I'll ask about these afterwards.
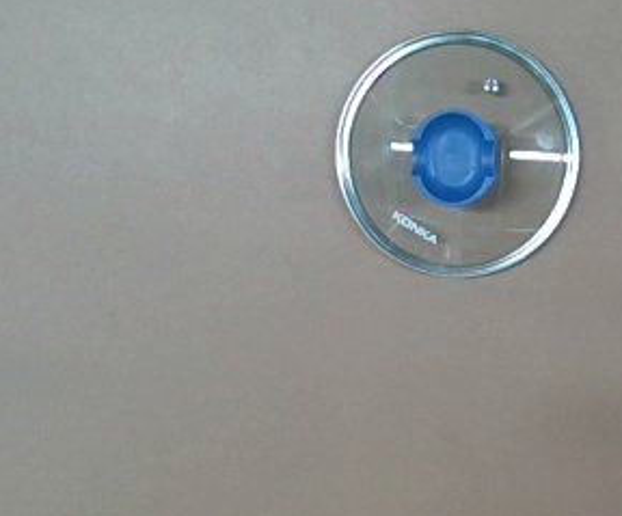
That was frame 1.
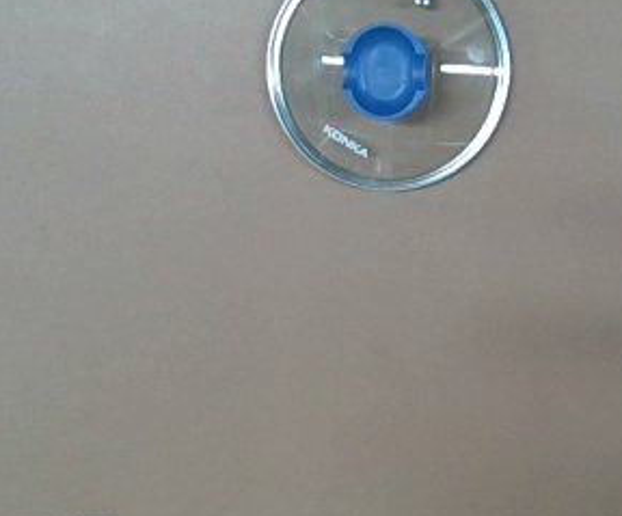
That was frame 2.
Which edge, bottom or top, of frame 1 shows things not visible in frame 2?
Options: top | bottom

top

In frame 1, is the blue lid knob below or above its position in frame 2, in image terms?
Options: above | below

below

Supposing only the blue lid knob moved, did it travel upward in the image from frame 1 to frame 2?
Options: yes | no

yes

